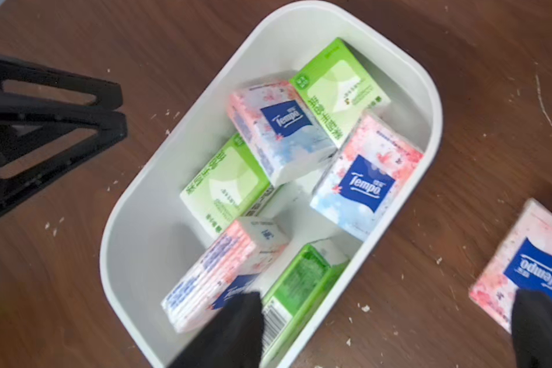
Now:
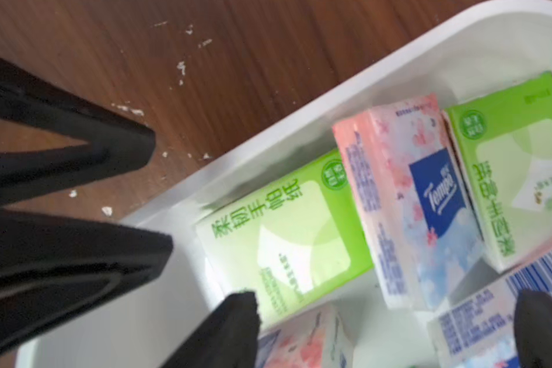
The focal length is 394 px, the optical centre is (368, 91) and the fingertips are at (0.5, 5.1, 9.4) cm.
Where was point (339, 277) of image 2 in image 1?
[255, 189]
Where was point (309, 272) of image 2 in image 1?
[238, 192]
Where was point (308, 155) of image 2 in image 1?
[227, 138]
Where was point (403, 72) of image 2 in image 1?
[242, 68]
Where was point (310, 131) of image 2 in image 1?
[216, 122]
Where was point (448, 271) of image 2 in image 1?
[293, 150]
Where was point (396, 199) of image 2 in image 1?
[253, 124]
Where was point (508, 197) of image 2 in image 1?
[331, 108]
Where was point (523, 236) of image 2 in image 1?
[345, 124]
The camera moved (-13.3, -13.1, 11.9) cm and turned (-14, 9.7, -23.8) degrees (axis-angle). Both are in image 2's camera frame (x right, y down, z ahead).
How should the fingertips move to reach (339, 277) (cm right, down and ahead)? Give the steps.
In image 1: (255, 189)
Lens distortion: small
Without the rotation = (255, 189) rotated by (14, -9.7, 23.8) degrees = (170, 26)
Shift in y = 26 - 277 = -251 px
Pixels from centre = 26 - 91 = -65 px
Depth = (focal length × move down - pixels from centre × move ahead) / shift = (394 × (-13.1) - (-65) × 11.9) / (-251) = (-5161.4 - (-773.5)) / (-251) = -4387.9 / (-251) = 17.5 cm
Right of the camera ≈ -1.3 cm
Down from the camera ≈ 7.7 cm
Offset = (right, down, depth) - fingertips = (-1.3, 7.7, 17.5) - (0.5, 5.1, 9.4) = (-1.8, 2.6, 8.1) cm
Between the fingers? no
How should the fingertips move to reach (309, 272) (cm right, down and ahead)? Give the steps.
In image 1: (238, 192)
Lens distortion: small
Without the rotation = (238, 192) rotated by (14, -9.7, 23.8) degrees = (151, 21)
Shift in y = 21 - 272 = -251 px
Pixels from centre = 21 - 91 = -70 px
Depth = (focal length × move down - pixels from centre × move ahead) / shift = (394 × (-13.1) - (-70) × 11.9) / (-251) = (-5161.4 - (-833)) / (-251) = -4328.4 / (-251) = 17.2 cm
Right of the camera ≈ -2.6 cm
Down from the camera ≈ 7.4 cm
Offset = (right, down, depth) - fingertips = (-2.6, 7.4, 17.2) - (0.5, 5.1, 9.4) = (-3.1, 2.3, 7.8) cm
Between the fingers? no
